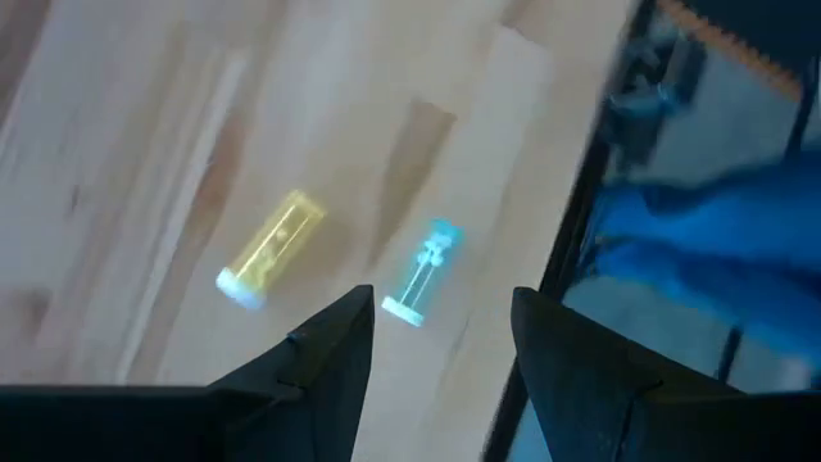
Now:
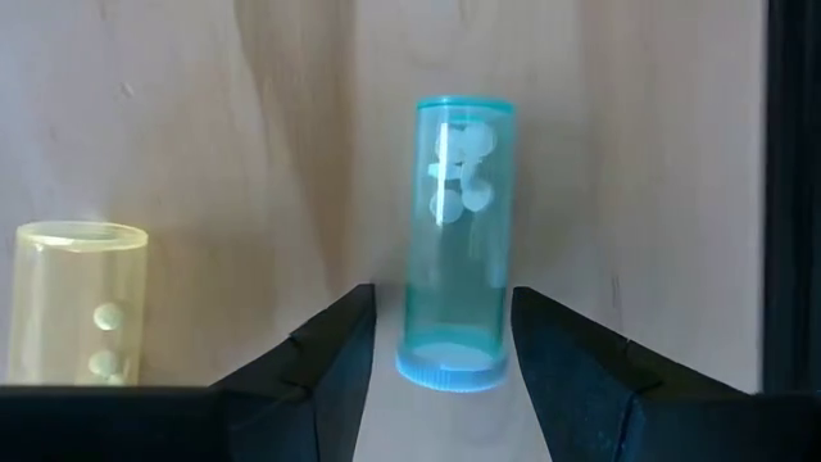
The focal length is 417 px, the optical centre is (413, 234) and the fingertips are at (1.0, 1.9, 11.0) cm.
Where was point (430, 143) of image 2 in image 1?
[430, 234]
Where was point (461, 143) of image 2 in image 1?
[440, 239]
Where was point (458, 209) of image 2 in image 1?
[428, 262]
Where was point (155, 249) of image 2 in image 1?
[322, 222]
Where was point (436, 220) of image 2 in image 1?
[419, 263]
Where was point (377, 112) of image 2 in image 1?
[421, 212]
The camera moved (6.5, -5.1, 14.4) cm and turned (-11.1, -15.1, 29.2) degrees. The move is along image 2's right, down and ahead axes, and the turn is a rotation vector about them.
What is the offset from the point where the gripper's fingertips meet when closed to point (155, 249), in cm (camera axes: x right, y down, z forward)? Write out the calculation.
Same point in image 1: (322, 222)
Lens distortion: small
Corrected for the turn = (322, 222) rotated by (11.1, 15.1, -29.2) degrees = (414, 163)
Parallax in x = 414 − 155 = 259 px
Pixels from centre = 414 − 413 = 1 px
Depth = (focal length × move right − pixels from centre × move ahead) ÷ parallax = (417 × 6.5 − 1 × 14.4) ÷ 259 = (2710.5 − 14.4) ÷ 259 = 2696.1 ÷ 259 = 10.4 cm
Right of the camera = (x − centre x) × depth ÷ focal length = (155 − 413) × 10.4 ÷ 417 = -6.4 cm
Down from the camera = (y − centre y) × depth ÷ focal length = (249 − 234) × 10.4 ÷ 417 = 0.4 cm
From the fingertips = (right, down, depth) − fingertips = (-6.4, 0.4, 10.4) − (1.0, 1.9, 11.0) = (-7.4, -1.5, -0.6) cm
Would closing now pinch that exact spot? no
